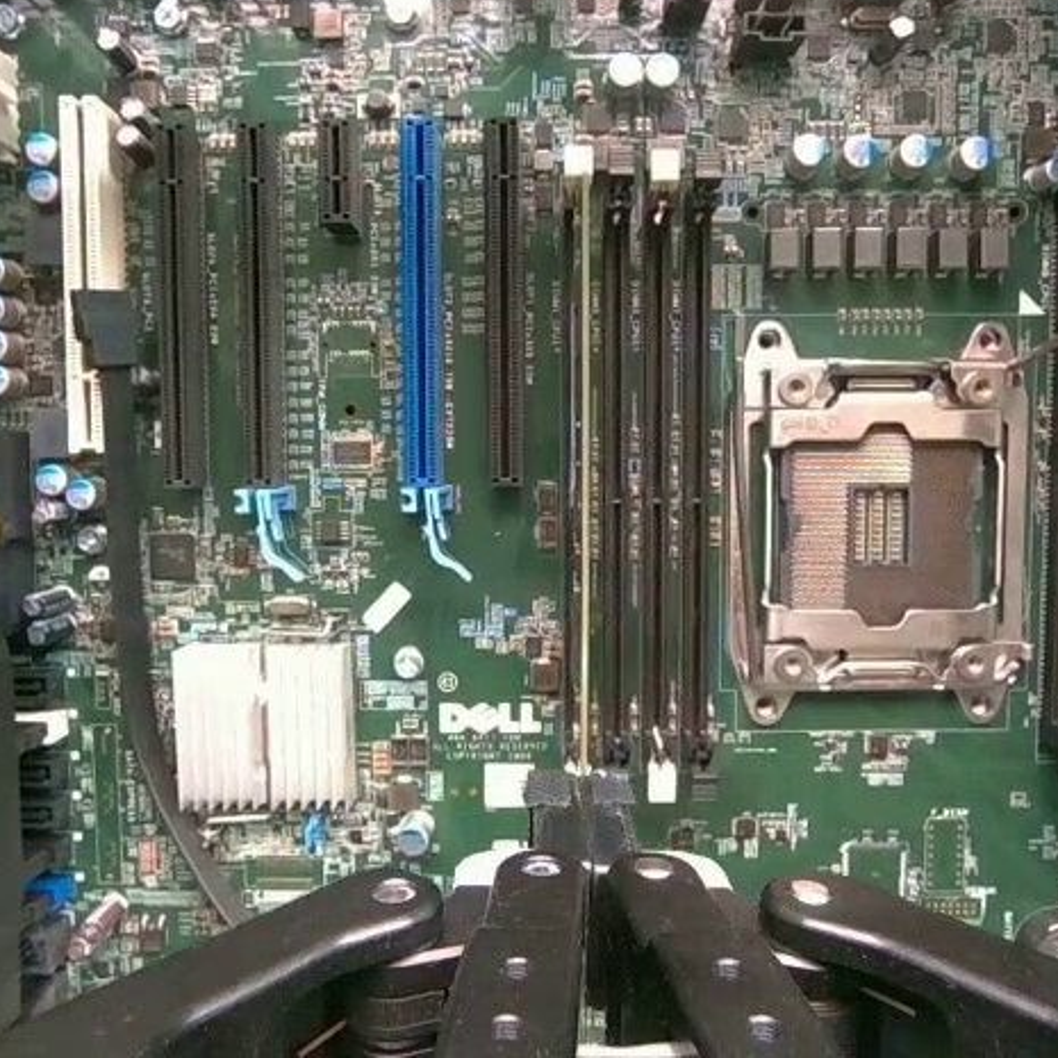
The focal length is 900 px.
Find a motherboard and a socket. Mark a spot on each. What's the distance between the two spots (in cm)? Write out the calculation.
Motherboard: pixel (349, 308), depth ~ 23.2 cm
Socket: pixel (886, 522), depth ~ 23.1 cm
Offset across the image ~ 14.9 cm
Depth offset = 23.2 - 23.1 = 0.1 cm
Straight-line distance = sqrt(offset across the image**2 + depth offset**2) = sqrt(14.9**2 + 0.1**2) = 14.9 cm
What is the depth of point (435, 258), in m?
0.222
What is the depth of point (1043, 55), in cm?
22.6
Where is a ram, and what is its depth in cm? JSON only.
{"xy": [585, 469], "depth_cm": 21.0}
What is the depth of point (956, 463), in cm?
22.9
